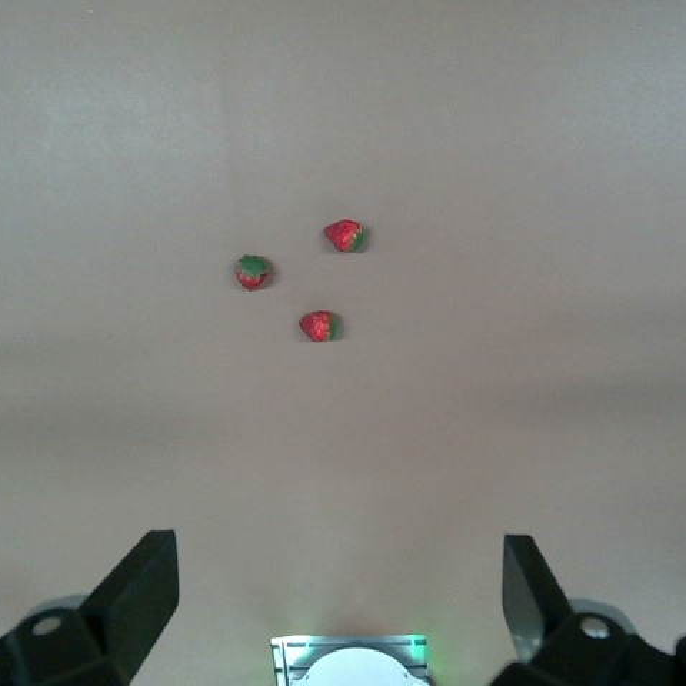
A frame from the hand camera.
Prompt: what's the forward distance to the red strawberry near <253, 267> from the fingertips along the gripper's axis
A rough figure will do.
Response: ~40 centimeters

Prompt: Which horizontal and vertical shift centers the end effector on the red strawberry near <253, 267>? A rough figure will do.
Response: 11 centimeters left and 9 centimeters up

